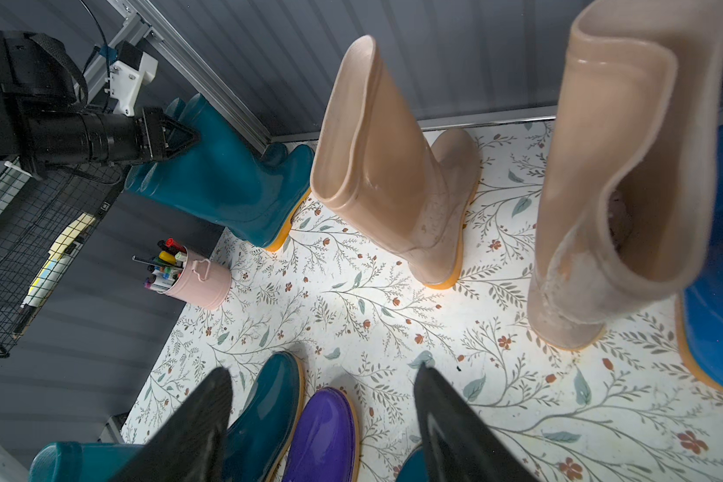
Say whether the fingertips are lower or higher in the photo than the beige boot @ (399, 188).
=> lower
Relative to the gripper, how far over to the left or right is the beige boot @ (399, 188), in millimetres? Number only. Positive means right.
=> 62
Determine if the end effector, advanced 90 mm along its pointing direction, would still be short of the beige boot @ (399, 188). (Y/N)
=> Y
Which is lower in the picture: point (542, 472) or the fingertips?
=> point (542, 472)
